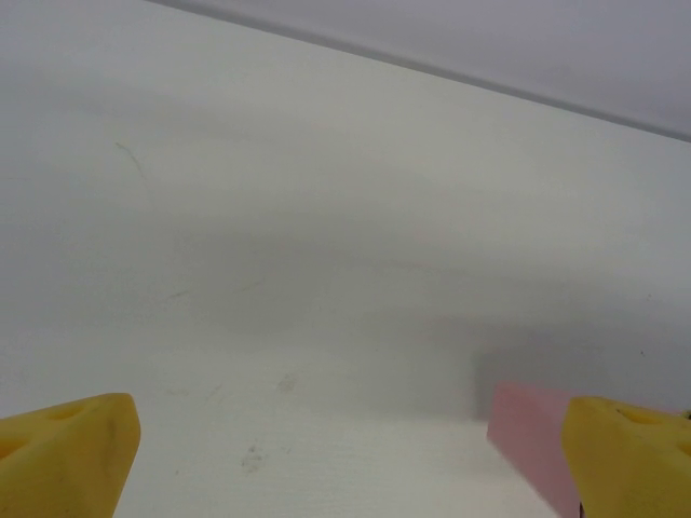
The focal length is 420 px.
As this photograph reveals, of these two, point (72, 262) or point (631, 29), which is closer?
point (72, 262)

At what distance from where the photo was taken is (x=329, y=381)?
0.308m

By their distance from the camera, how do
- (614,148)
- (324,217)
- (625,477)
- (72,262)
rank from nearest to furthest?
(625,477) → (72,262) → (324,217) → (614,148)

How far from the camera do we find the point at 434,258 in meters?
0.387

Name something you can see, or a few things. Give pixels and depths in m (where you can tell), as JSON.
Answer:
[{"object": "grey wall", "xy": [540, 32], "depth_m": 0.505}, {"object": "paper box", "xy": [529, 427]}, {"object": "white table", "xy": [324, 269], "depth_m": 0.351}]

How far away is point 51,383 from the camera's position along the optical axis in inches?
10.26

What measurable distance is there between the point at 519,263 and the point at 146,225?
1.108 ft

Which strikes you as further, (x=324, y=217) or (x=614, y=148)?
(x=614, y=148)

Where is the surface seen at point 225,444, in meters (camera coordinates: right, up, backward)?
(-0.075, -0.119, -0.271)

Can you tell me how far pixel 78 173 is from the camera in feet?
1.089

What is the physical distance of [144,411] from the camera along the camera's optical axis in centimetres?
26.7

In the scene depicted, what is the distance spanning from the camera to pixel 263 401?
290 mm

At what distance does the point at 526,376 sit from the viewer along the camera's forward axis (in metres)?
0.355

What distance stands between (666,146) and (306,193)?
21.20 inches

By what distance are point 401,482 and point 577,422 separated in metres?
0.235

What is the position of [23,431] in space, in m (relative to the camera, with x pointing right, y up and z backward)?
(-0.057, -0.031, -0.074)

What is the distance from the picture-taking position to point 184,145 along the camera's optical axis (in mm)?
371

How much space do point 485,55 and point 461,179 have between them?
0.203 metres
